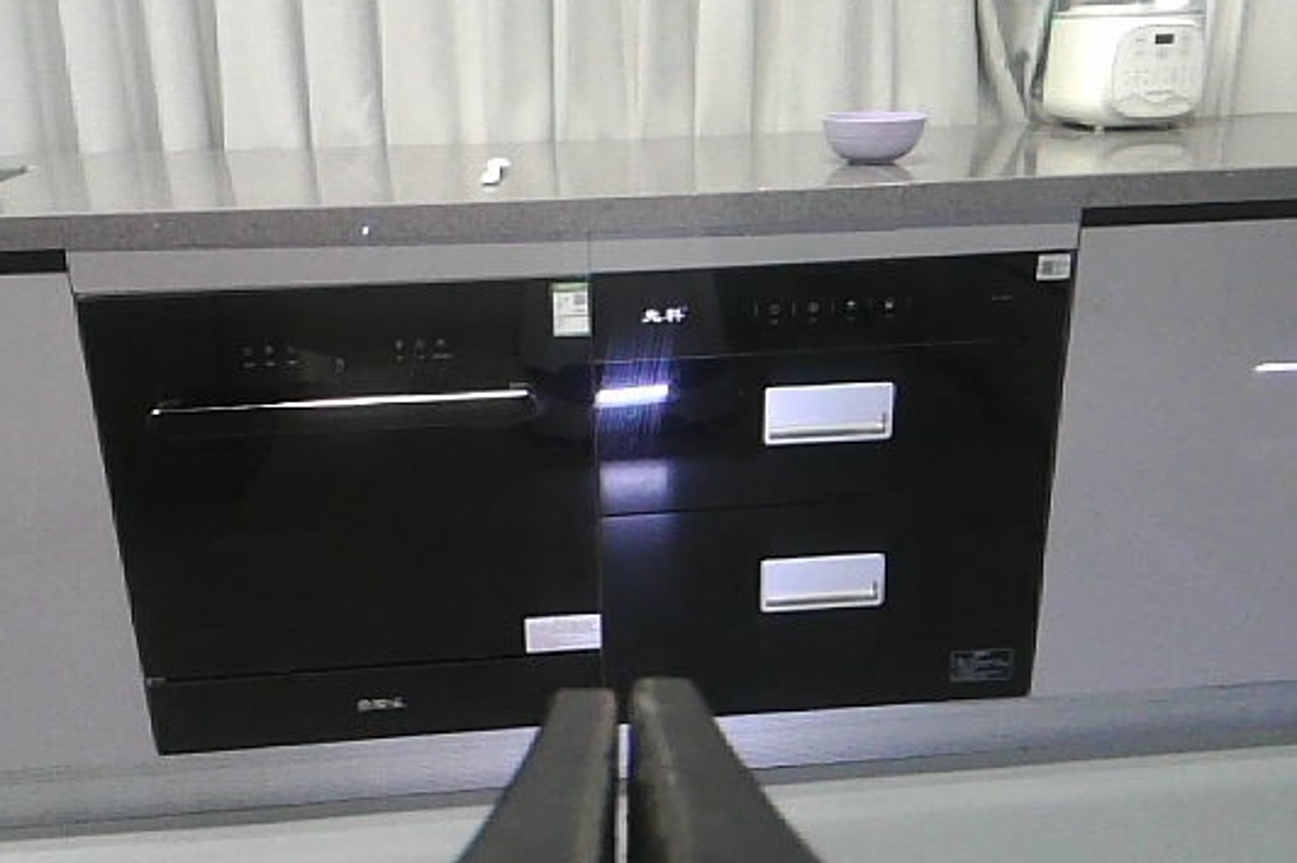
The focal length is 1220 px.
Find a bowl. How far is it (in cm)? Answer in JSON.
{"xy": [874, 135], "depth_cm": 152.1}
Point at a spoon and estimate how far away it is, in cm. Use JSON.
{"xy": [496, 169], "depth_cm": 156.8}
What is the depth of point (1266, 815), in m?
1.600
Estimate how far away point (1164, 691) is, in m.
1.715
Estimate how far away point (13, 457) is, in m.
1.440
